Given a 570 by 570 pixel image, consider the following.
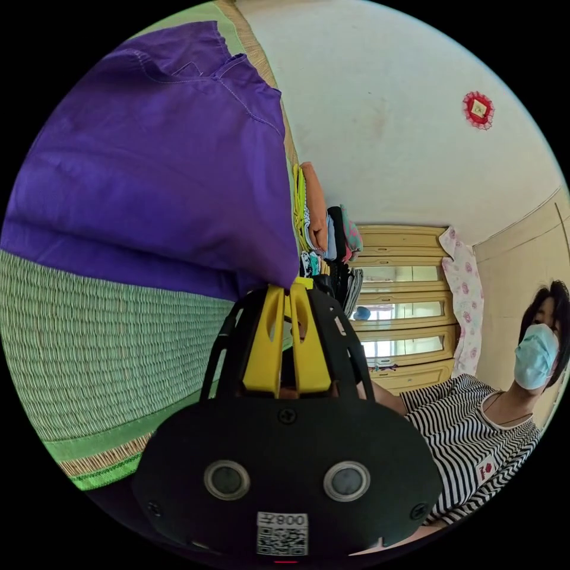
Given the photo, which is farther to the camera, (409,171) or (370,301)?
(370,301)

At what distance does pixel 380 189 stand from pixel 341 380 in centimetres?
146.5

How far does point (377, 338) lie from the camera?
1448 mm

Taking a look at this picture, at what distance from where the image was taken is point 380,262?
1480mm

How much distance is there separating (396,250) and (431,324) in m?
0.86

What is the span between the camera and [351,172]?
0.92 m

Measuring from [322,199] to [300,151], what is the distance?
35.0 centimetres

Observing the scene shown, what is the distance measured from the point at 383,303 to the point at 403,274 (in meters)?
0.38

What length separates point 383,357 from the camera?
139.4cm

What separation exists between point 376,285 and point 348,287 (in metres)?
0.56

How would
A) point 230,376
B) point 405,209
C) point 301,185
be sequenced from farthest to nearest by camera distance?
point 405,209
point 301,185
point 230,376

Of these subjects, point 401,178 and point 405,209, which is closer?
point 401,178

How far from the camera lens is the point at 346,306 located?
1102 mm

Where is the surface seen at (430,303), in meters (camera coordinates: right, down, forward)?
(1.509, 0.139, 1.359)

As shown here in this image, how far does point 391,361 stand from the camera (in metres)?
1.36

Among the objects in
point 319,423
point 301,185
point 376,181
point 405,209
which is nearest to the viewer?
point 319,423

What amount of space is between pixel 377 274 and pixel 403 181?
89.2cm

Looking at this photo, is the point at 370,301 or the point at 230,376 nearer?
the point at 230,376

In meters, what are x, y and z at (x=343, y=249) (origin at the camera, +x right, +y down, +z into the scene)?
(0.426, -0.298, 1.179)

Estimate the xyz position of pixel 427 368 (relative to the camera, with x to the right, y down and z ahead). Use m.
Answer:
(1.468, 0.814, 1.236)

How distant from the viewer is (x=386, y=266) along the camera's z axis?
1.47 metres

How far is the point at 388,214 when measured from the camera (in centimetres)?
136.1

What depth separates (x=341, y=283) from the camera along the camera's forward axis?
115.6cm
